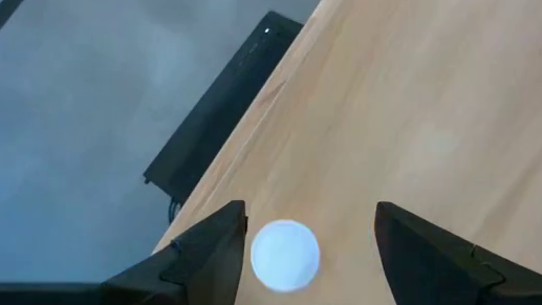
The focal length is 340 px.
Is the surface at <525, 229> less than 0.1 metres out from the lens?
no
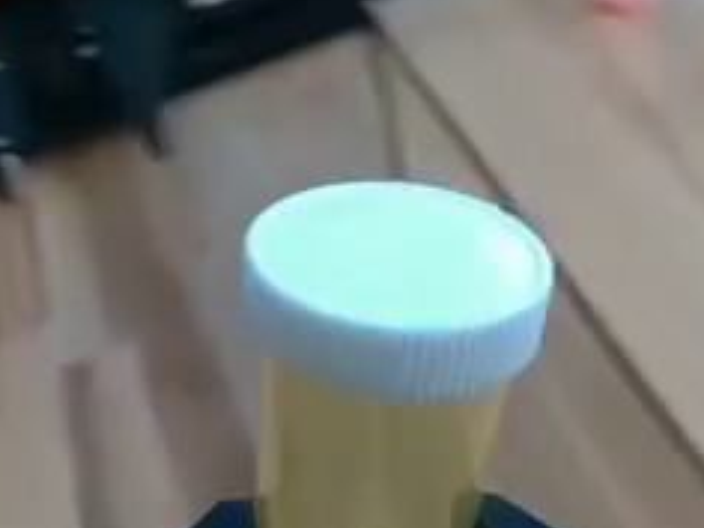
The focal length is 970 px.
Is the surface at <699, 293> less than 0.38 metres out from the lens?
yes
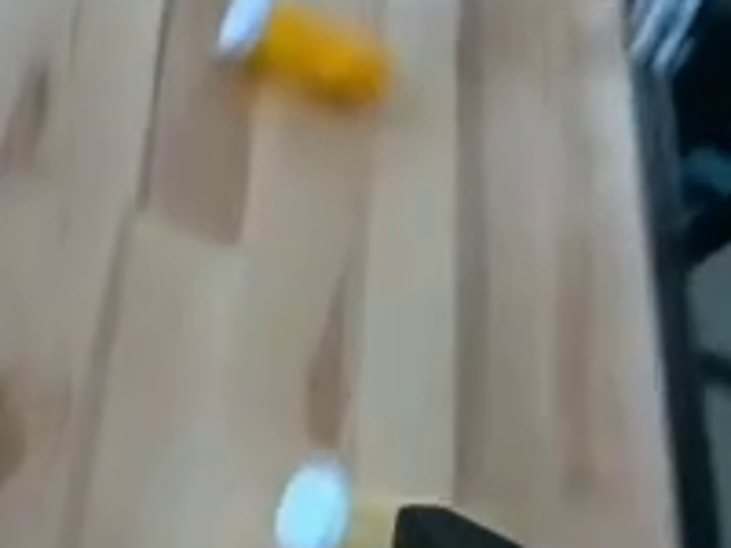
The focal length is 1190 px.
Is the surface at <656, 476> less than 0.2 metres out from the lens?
no
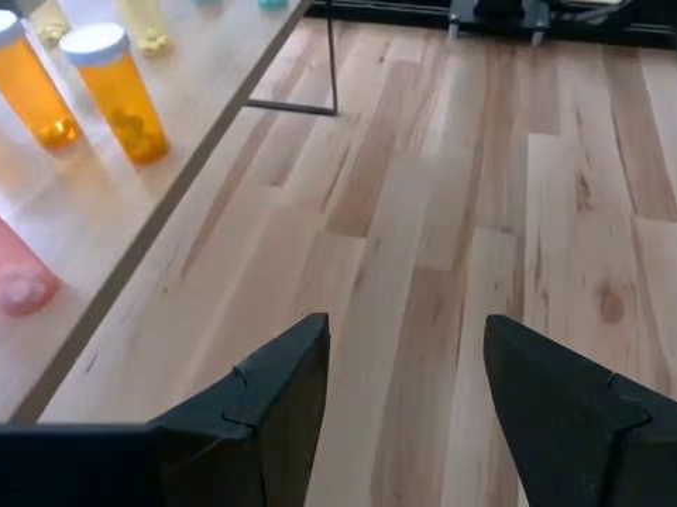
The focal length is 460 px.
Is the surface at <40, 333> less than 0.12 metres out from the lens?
no
